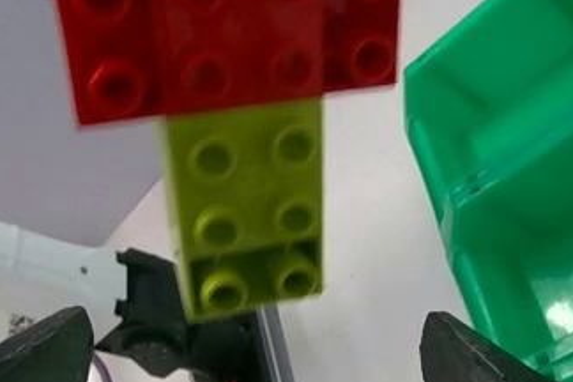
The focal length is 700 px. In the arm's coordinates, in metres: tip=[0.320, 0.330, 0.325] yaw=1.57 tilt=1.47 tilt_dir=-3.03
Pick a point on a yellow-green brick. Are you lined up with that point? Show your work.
Yellow-green brick: at (252, 211)
Where the gripper would land if it went straight down: (254, 320)
Error right in the image ≈ 0.012 m
Error up in the image ≈ 0.017 m
Image right, in the arm's axes = (cos(yaw), sin(yaw)) = (cos(1.57), sin(1.57)) = (0.001, 1.000)
Image up, in the arm's axes = (-sin(yaw), cos(yaw)) = (-1.000, 0.001)
Move = error right × image right + error up × image up = 0.012 × (0.001, 1.000) + 0.017 × (-1.000, 0.001) = (-0.017, 0.012) m
New position = tip + move = (0.320, 0.330) + (-0.017, 0.012) = (0.303, 0.342) m
Length of the move = √((-0.017)² + 0.012²) = 0.021 m
Lined up (within 0.02 m)? 0.021 ≥ 0.02, so no
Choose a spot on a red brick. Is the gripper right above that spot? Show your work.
Red brick: at (223, 13)
Where the gripper would land if it went straight down: (254, 320)
Error right in the image ≈ 0.036 m (as if seen from straight overhead; perspective puts the point's pixel left of the landing spot)
Error up in the image ≈ 0.034 m
Image right, in the arm's axes = (cos(yaw), sin(yaw)) = (cos(1.57), sin(1.57)) = (0.001, 1.000)
Image up, in the arm's axes = (-sin(yaw), cos(yaw)) = (-1.000, 0.001)
Move = error right × image right + error up × image up = 0.036 × (0.001, 1.000) + 0.034 × (-1.000, 0.001) = (-0.034, 0.036) m
New position = tip + move = (0.320, 0.330) + (-0.034, 0.036) = (0.286, 0.366) m
Length of the move = √((-0.034)² + 0.036²) = 0.050 m
Lined up (within 0.02 m)? 0.050 ≥ 0.02, so no
